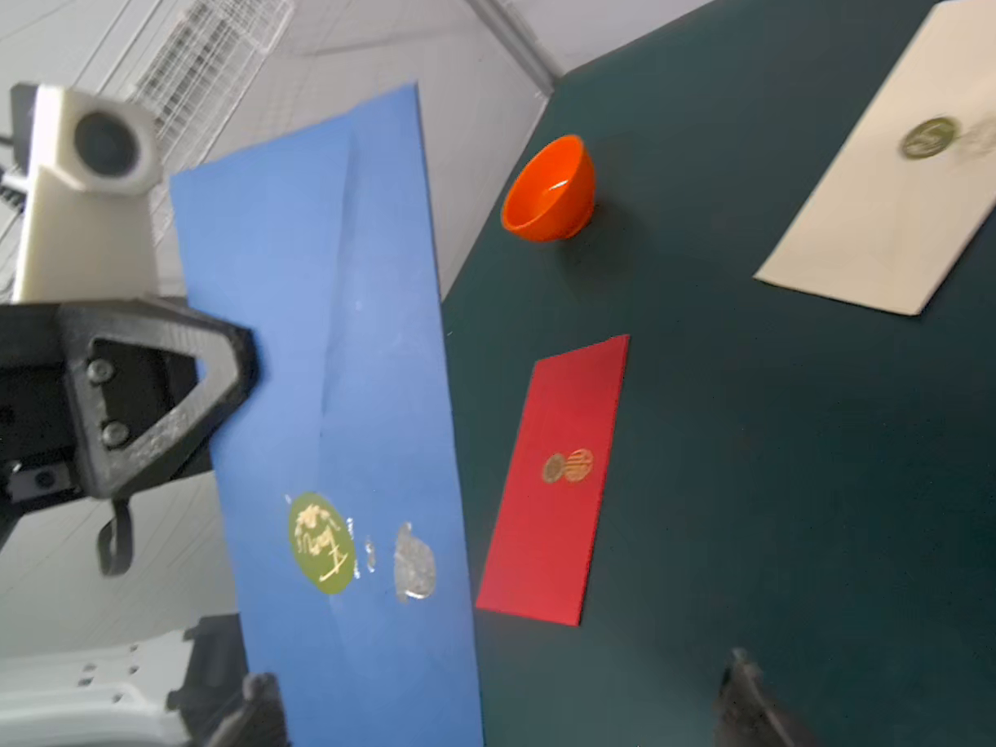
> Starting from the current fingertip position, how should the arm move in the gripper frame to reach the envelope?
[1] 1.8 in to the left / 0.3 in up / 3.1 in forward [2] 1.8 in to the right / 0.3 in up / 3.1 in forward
1
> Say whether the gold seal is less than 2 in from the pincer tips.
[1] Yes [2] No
2
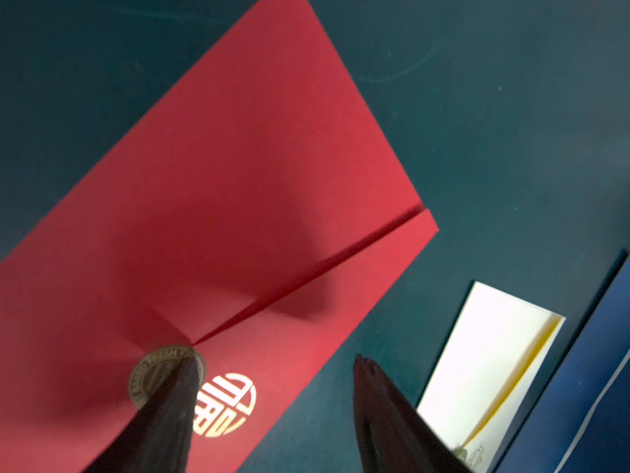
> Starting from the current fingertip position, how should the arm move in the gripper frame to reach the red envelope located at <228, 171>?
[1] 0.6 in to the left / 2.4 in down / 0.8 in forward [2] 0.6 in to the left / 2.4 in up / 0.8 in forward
2
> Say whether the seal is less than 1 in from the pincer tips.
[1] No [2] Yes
1
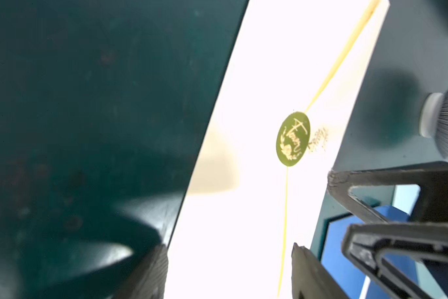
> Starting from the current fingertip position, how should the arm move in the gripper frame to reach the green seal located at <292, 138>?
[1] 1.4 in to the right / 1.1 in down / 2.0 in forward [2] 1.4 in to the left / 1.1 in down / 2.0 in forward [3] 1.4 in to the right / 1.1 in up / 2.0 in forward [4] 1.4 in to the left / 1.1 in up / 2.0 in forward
3
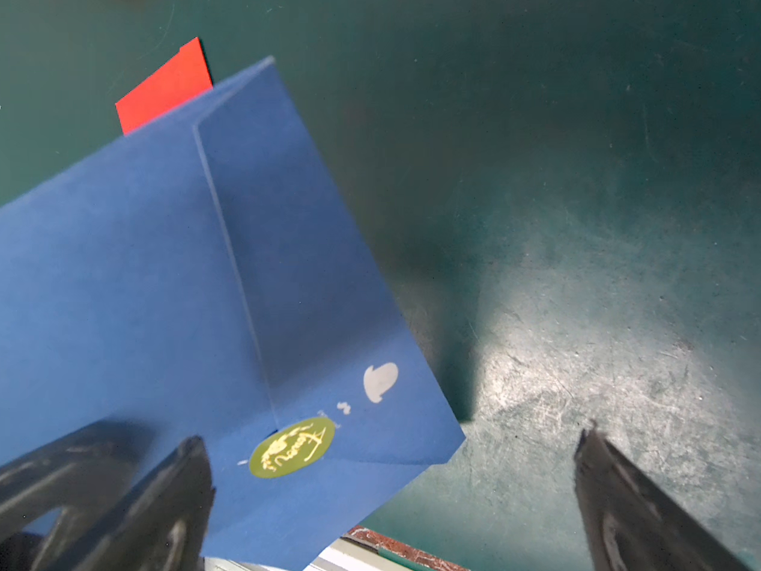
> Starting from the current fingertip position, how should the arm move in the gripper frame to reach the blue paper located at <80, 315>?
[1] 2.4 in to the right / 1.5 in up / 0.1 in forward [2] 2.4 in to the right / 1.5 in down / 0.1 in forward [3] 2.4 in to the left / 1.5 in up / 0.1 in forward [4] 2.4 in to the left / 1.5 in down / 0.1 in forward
3
